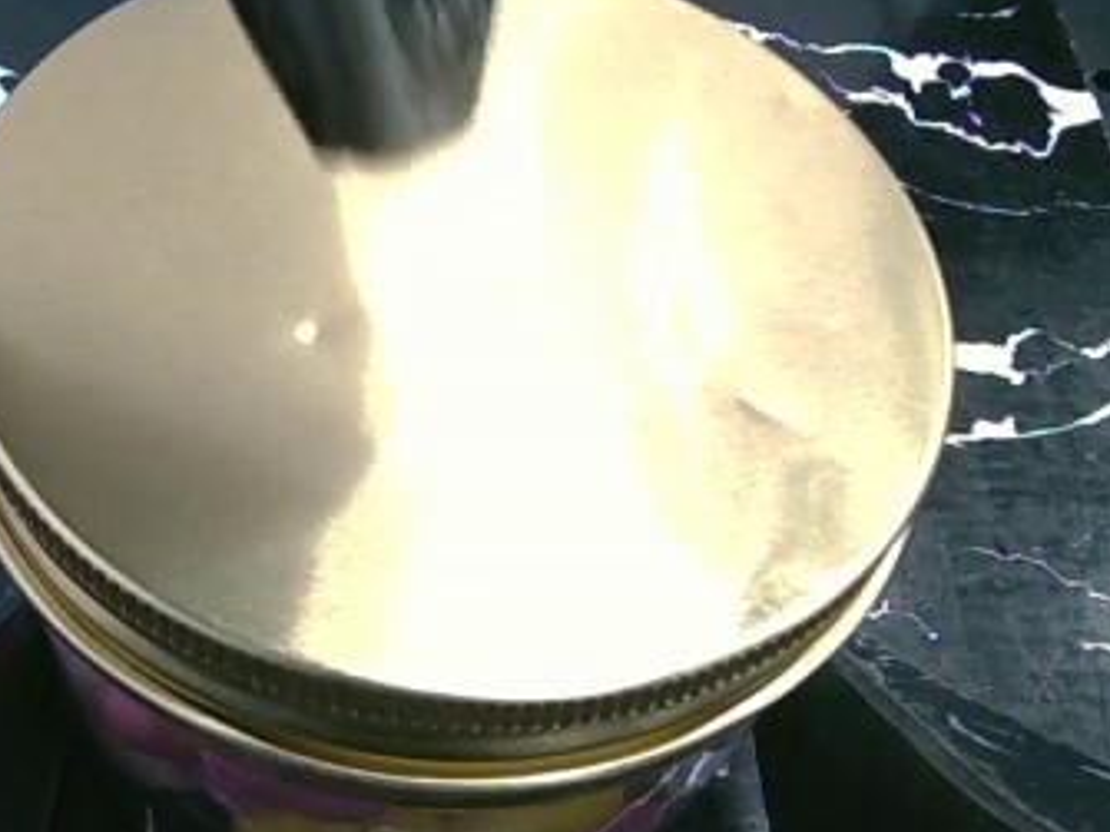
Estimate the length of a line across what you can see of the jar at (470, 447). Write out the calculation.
Real span: about 7.9 cm
Endpoints: (66, 43), (748, 725)
Span in the image = sqrt((748 - 66)^2 + (725 - 43)^2) = 964 px
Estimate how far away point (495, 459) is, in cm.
9.3
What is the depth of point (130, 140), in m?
0.106
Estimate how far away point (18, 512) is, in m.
0.092
